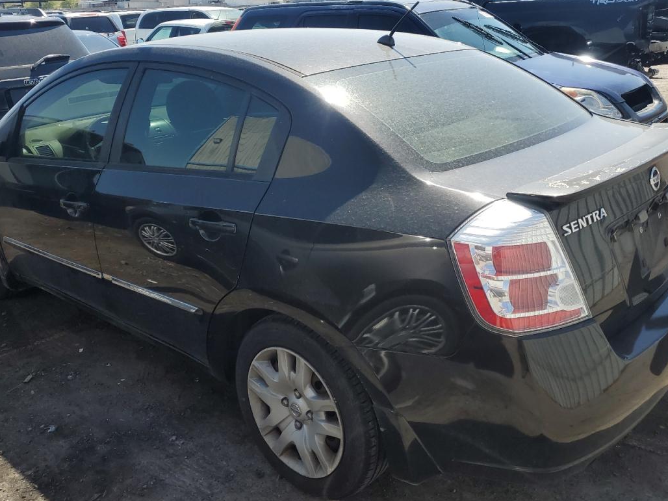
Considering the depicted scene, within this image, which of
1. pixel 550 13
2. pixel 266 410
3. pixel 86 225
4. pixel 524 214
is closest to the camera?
pixel 524 214

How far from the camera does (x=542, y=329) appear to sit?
212 cm

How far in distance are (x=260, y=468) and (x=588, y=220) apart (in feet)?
5.63

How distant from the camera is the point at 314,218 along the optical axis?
243 cm

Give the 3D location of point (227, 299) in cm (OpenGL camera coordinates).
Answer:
(-43, -20, -280)

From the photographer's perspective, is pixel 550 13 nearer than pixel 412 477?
No

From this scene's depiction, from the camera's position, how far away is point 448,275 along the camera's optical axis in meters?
2.13

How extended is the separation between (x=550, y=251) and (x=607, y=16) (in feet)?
27.8

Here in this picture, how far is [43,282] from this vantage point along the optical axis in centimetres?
409

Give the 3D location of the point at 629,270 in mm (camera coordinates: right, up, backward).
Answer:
(1033, -70, -2410)

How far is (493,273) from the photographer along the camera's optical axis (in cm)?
209

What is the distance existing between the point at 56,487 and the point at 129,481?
306 millimetres

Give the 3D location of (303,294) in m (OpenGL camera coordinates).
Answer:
(-0.11, -0.16, -2.45)

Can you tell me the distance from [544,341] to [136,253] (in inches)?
75.7

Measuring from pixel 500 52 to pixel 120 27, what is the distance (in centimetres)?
1236

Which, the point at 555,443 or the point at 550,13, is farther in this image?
the point at 550,13

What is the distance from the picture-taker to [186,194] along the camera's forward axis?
2.89 metres

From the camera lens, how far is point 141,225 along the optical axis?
3.11m

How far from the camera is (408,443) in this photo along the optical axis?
2.37 meters

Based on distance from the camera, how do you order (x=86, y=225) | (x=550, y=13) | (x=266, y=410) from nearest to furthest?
(x=266, y=410), (x=86, y=225), (x=550, y=13)

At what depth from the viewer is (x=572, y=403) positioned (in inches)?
84.8

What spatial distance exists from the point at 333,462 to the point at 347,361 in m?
0.44

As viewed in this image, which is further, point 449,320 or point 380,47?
point 380,47
